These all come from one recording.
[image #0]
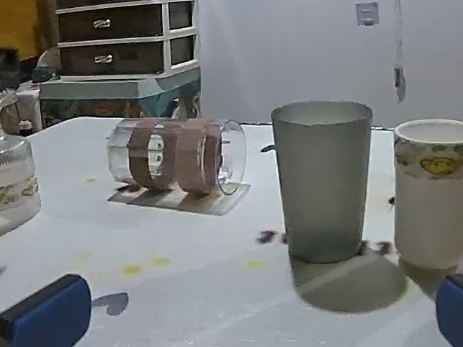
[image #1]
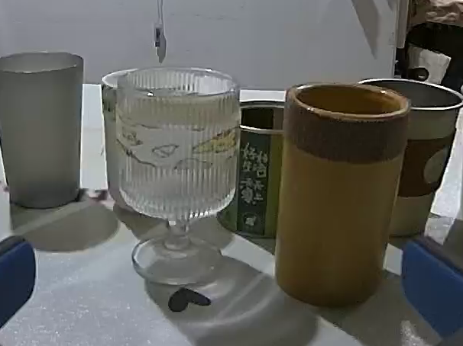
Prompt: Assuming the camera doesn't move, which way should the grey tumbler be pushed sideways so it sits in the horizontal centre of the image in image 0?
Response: Left.

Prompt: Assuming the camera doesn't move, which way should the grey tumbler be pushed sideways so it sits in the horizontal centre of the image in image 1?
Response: Right.

